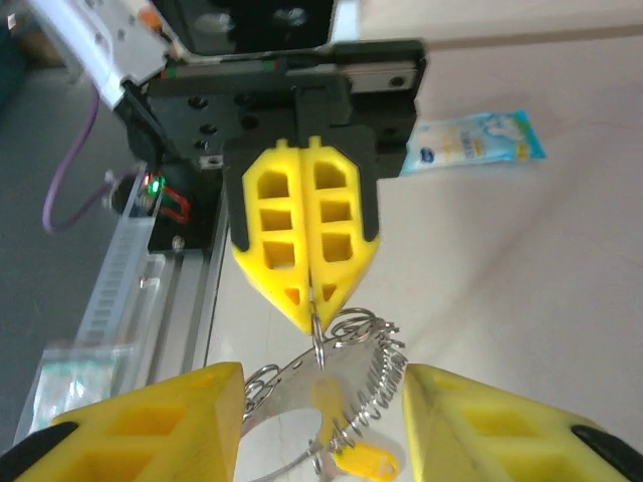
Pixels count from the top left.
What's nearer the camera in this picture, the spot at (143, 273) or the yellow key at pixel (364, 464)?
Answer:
the yellow key at pixel (364, 464)
